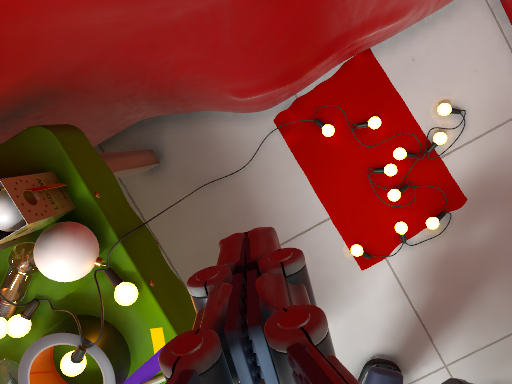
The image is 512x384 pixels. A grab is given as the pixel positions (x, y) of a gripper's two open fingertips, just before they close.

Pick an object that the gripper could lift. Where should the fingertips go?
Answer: [[379, 162], [399, 201]]

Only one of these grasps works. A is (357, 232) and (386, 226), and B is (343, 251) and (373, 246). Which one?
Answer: B

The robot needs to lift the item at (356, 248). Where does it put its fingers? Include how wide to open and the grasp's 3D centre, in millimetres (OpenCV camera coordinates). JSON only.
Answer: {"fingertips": [[352, 263], [365, 238]], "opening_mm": 60, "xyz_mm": [212, 122, 871]}

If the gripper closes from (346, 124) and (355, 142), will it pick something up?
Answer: No

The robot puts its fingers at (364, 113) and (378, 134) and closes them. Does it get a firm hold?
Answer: Yes

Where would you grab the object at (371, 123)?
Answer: [[365, 115], [376, 132]]

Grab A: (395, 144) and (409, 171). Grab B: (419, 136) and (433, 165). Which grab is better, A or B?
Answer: A

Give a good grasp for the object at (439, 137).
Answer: [[406, 172], [411, 144]]

